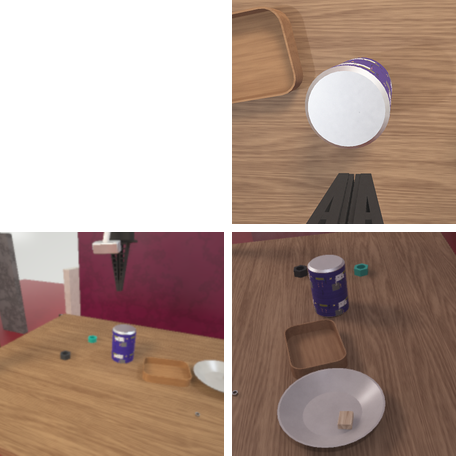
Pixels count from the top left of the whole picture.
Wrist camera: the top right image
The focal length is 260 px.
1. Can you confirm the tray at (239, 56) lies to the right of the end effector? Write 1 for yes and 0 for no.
0
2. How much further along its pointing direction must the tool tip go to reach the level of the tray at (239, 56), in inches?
9.1 in
